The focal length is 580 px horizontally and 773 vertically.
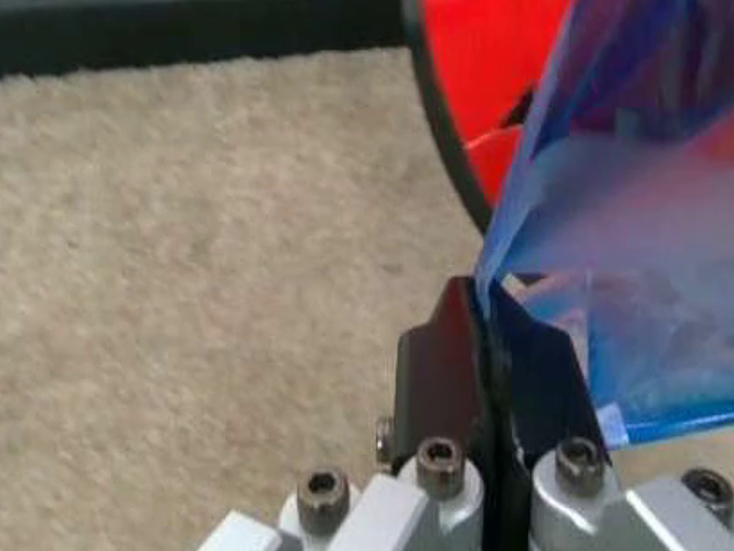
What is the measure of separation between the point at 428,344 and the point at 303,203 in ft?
1.02

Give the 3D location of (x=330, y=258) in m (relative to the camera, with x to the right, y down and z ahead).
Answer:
(-0.024, -0.008, 0.403)

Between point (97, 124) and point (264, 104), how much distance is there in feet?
0.38

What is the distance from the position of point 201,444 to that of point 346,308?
4.31 inches

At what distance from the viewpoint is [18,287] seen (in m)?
0.37

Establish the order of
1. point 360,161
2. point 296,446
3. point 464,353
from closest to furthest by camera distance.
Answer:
point 464,353 → point 296,446 → point 360,161

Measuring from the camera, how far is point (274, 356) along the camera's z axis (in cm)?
36.9

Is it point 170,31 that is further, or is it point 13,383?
point 170,31

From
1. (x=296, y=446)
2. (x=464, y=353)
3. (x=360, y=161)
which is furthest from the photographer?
(x=360, y=161)

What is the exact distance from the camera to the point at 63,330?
365 millimetres

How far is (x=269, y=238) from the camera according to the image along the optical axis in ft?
1.33

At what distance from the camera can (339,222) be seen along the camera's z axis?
0.42 metres

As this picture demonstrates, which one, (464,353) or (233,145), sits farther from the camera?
(233,145)

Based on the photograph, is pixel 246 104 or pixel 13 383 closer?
pixel 13 383

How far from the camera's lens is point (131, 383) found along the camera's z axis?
354mm

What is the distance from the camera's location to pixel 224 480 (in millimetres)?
335

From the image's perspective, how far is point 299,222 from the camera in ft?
1.35

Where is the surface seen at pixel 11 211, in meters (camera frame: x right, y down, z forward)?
(-0.226, -0.030, 0.396)

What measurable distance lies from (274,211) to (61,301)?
137mm

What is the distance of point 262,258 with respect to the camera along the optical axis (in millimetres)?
398

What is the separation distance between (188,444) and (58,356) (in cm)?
8.8

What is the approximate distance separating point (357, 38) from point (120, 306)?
0.782 ft

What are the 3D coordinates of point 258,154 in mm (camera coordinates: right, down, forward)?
(-77, -65, 435)
